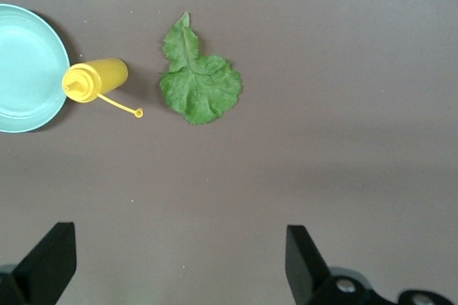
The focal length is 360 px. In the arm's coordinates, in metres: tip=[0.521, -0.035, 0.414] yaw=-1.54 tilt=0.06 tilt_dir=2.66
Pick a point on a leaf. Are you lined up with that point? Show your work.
Leaf: at (202, 86)
Spot straight below the gripper: (205, 96)
Offset right in the image ≈ -0.007 m
Offset up in the image ≈ 0.015 m
Image right, in the arm's axes = (cos(yaw), sin(yaw)) = (cos(-1.54), sin(-1.54)) = (0.031, -1.000)
Image up, in the arm's axes = (-sin(yaw), cos(yaw)) = (1.000, 0.031)
Move = offset right × image right + offset up × image up = -0.007 × (0.031, -1.000) + 0.015 × (1.000, 0.031) = (0.015, 0.007) m
New position = tip + move = (0.521, -0.035) + (0.015, 0.007) = (0.536, -0.028) m
Distance to move = √(0.015² + 0.007²) = 0.017 m
Lined up (within 0.02 m)? 0.017 < 0.02, so yes
